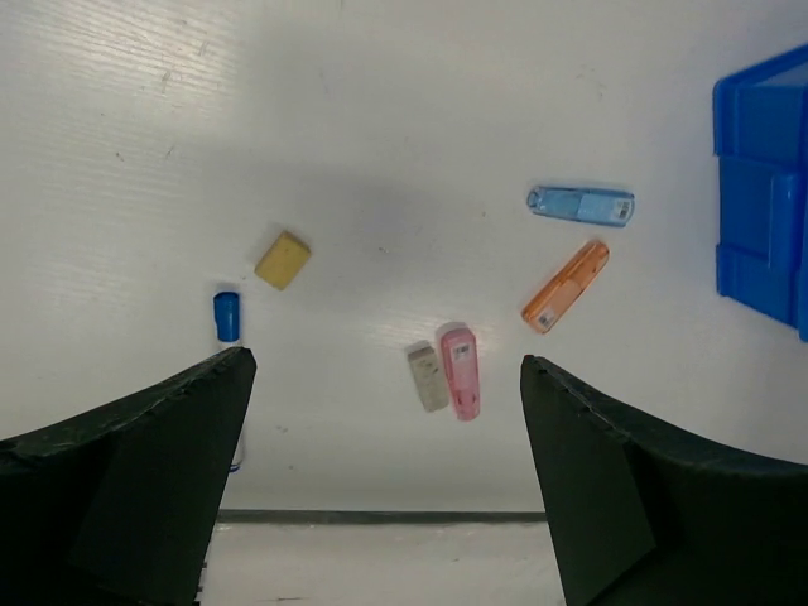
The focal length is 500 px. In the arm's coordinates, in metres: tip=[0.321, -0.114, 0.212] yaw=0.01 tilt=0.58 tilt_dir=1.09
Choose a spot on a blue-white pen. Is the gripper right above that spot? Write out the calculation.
Blue-white pen: at (225, 302)
Going straight down, the gripper lands at: (307, 227)
Gap right in the image: about -0.056 m
Gap up in the image: about -0.043 m
Image right, in the arm's axes = (cos(yaw), sin(yaw)) = (cos(0.01), sin(0.01)) = (1.000, 0.010)
Image up, in the arm's axes = (-sin(yaw), cos(yaw)) = (-0.010, 1.000)
Move = gap right * image right + gap up * image up = -0.056 * (1.000, 0.010) + (-0.043) * (-0.010, 1.000) = (-0.056, -0.044) m
Goal = tip + move = (0.321, -0.114) + (-0.056, -0.044) = (0.265, -0.158) m
Length of the move = sqrt((-0.056)^2 + (-0.044)^2) = 0.071 m
Lined up (within 0.02 m)? 0.071 >= 0.02, so no
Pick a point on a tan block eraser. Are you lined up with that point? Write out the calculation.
Tan block eraser: at (284, 259)
Going straight down, the gripper lands at: (307, 227)
Gap right in the image: about -0.017 m
Gap up in the image: about -0.018 m
Image right, in the arm's axes = (cos(yaw), sin(yaw)) = (cos(0.01), sin(0.01)) = (1.000, 0.010)
Image up, in the arm's axes = (-sin(yaw), cos(yaw)) = (-0.010, 1.000)
Move = gap right * image right + gap up * image up = -0.017 * (1.000, 0.010) + (-0.018) * (-0.010, 1.000) = (-0.017, -0.018) m
Goal = tip + move = (0.321, -0.114) + (-0.017, -0.018) = (0.304, -0.132) m
Length of the move = sqrt((-0.017)^2 + (-0.018)^2) = 0.025 m
Lined up (within 0.02 m)? 0.025 >= 0.02, so no
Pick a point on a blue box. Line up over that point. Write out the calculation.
Blue box: at (761, 101)
Going straight down, the gripper lands at: (307, 227)
Gap right in the image: about 0.301 m
Gap up in the image: about 0.080 m
Image right, in the arm's axes = (cos(yaw), sin(yaw)) = (cos(0.01), sin(0.01)) = (1.000, 0.010)
Image up, in the arm's axes = (-sin(yaw), cos(yaw)) = (-0.010, 1.000)
Move = gap right * image right + gap up * image up = 0.301 * (1.000, 0.010) + 0.080 * (-0.010, 1.000) = (0.300, 0.083) m
Goal = tip + move = (0.321, -0.114) + (0.300, 0.083) = (0.621, -0.031) m
Length of the move = sqrt(0.300^2 + 0.083^2) = 0.311 m
Already lined up (within 0.02 m)? 0.311 >= 0.02, so no
